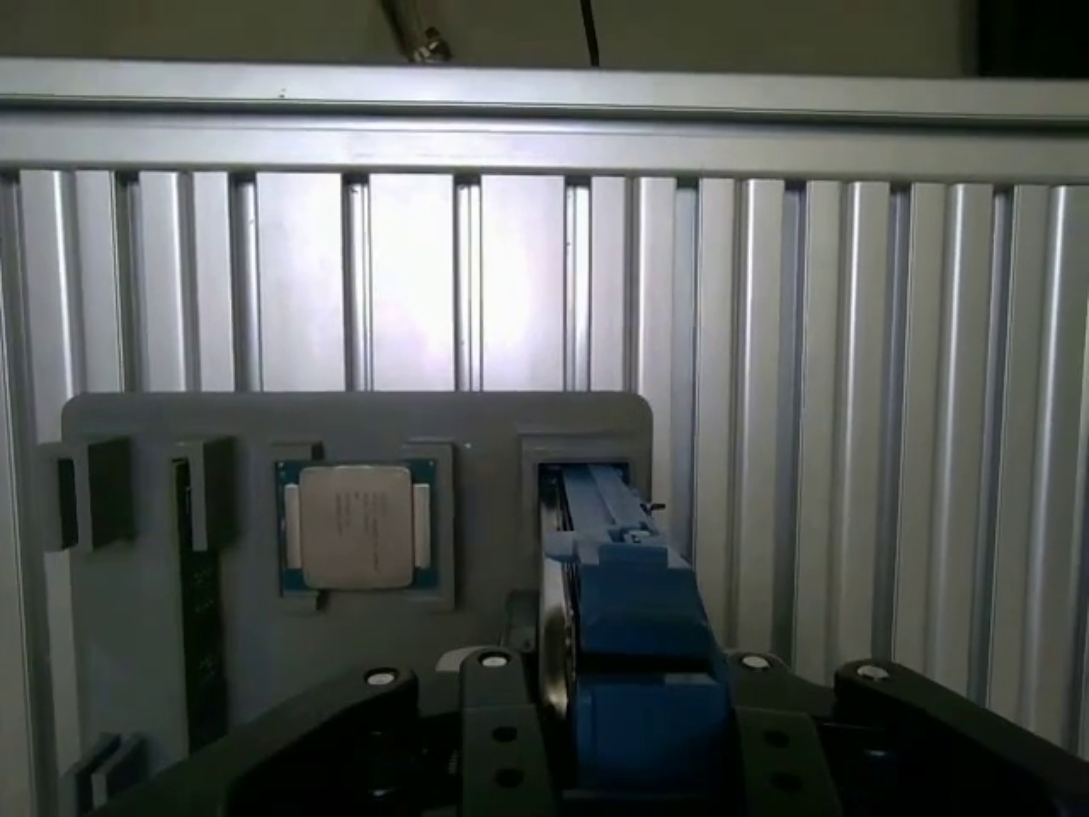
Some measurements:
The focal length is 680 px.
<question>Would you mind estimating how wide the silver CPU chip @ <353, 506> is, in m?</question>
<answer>Approx. 0.037 m.</answer>
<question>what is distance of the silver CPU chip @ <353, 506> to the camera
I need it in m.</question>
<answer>Approx. 0.224 m.</answer>
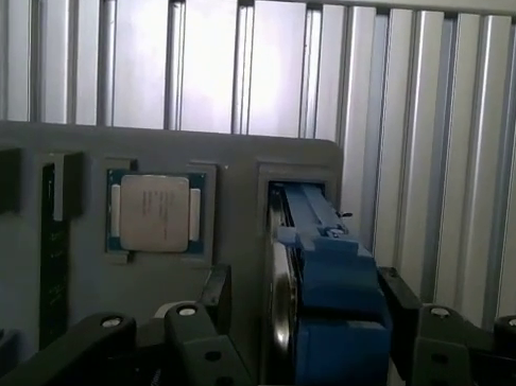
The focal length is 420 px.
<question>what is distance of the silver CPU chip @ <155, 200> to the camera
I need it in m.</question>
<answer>Approx. 0.222 m.</answer>
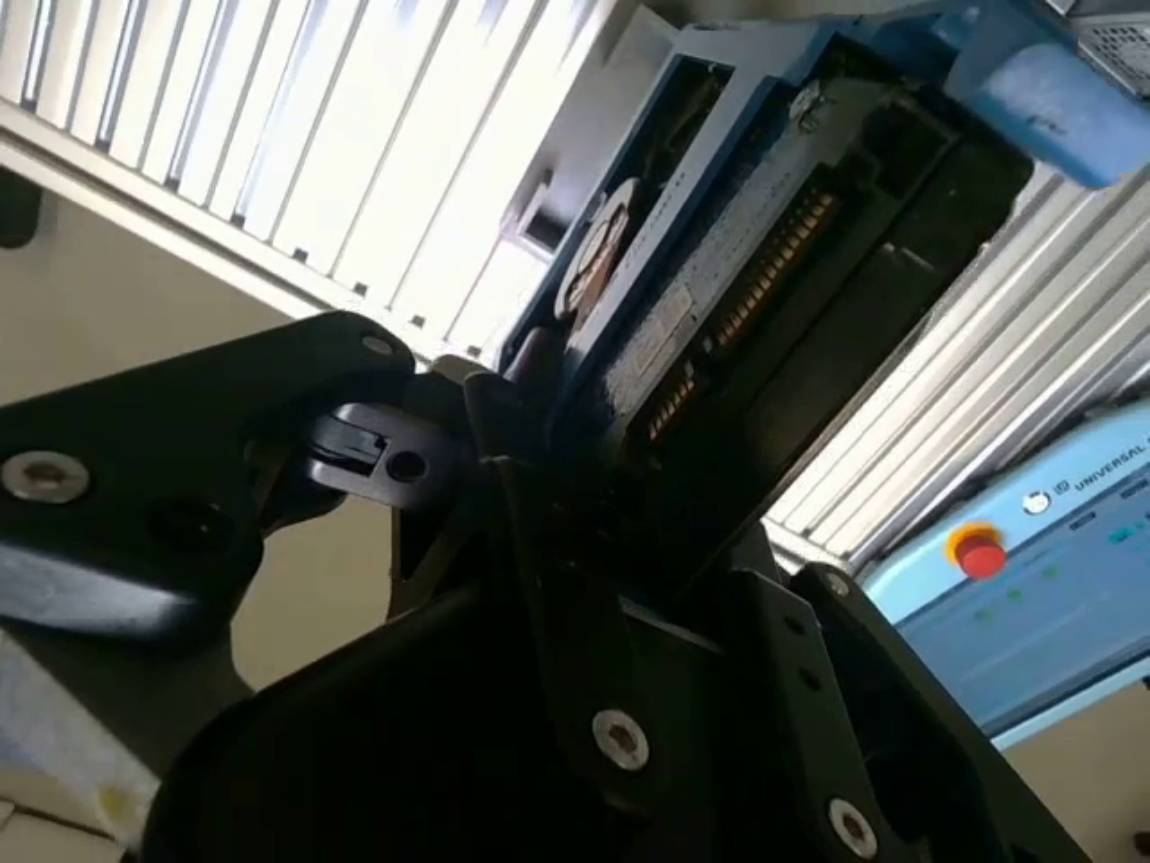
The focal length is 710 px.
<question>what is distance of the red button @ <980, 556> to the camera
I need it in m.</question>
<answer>Approx. 0.470 m.</answer>
